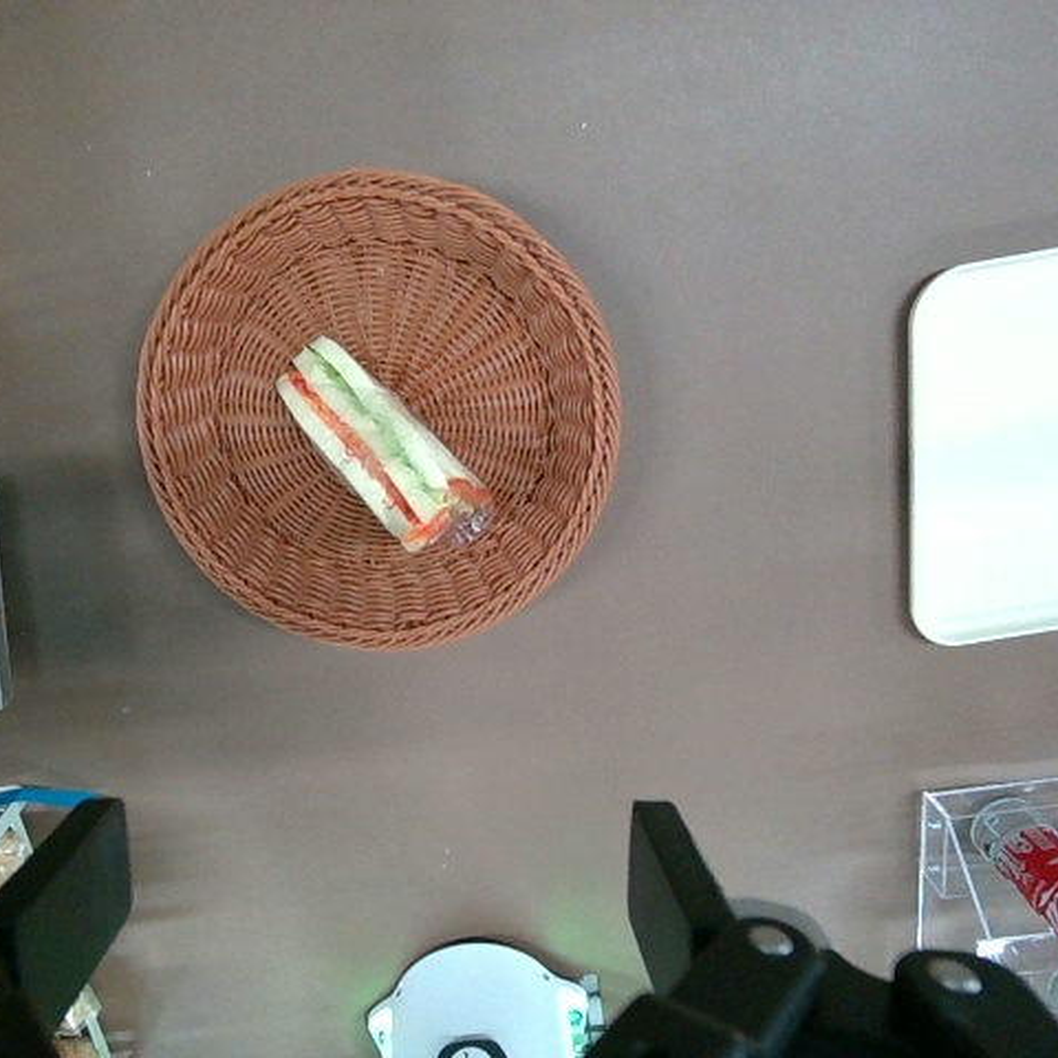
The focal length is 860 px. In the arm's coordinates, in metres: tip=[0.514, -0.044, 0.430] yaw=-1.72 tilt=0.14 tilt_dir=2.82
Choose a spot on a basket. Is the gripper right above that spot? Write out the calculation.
Basket: at (406, 265)
Spot straight below the gripper: (436, 463)
Gap right in the picture: about -0.021 m
Gap up in the picture: about 0.104 m
Picture right, in the arm's axes = (cos(yaw), sin(yaw)) = (cos(-1.72), sin(-1.72)) = (-0.149, -0.989)
Picture up, in the arm's axes = (-sin(yaw), cos(yaw)) = (0.989, -0.149)
Move = gap right * picture right + gap up * picture up = -0.021 * (-0.149, -0.989) + 0.104 * (0.989, -0.149) = (0.106, 0.005) m
Goal = tip + move = (0.514, -0.044) + (0.106, 0.005) = (0.620, -0.039) m
Length of the move = sqrt(0.106^2 + 0.005^2) = 0.106 m
Lined up (within 0.02 m)? 0.106 >= 0.02, so no
